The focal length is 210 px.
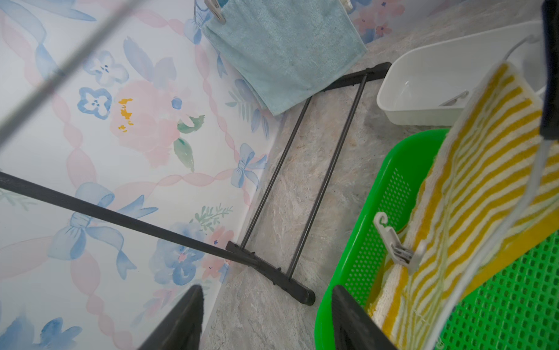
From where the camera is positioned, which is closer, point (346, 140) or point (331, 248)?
point (331, 248)

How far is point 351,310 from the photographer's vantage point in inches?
2.98

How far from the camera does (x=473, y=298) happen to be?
0.948 feet

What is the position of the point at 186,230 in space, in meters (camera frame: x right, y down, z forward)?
(-0.253, 0.142, 0.545)

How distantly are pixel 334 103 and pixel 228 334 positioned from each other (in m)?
0.667

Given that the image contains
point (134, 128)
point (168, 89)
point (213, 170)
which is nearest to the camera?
point (134, 128)

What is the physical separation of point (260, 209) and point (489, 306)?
479mm

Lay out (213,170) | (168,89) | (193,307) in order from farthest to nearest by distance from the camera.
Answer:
1. (213,170)
2. (168,89)
3. (193,307)

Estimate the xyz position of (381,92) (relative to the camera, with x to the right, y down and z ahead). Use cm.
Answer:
(23.1, -17.5, 47.7)

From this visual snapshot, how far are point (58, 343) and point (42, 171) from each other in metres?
0.302

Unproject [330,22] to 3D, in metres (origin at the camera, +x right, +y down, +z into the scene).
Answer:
(0.110, -0.308, 0.451)

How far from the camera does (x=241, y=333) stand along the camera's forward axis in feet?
1.566

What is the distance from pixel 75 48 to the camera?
391 millimetres

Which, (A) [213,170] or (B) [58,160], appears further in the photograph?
(A) [213,170]

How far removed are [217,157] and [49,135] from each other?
1.132 ft

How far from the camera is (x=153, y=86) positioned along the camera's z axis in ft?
1.612

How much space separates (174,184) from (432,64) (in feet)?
2.198

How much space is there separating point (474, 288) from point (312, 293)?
251 millimetres

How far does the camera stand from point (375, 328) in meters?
0.068

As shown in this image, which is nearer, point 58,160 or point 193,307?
point 193,307

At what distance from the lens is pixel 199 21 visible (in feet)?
1.897

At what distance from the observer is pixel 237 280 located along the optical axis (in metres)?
0.560

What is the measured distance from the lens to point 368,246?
0.338m
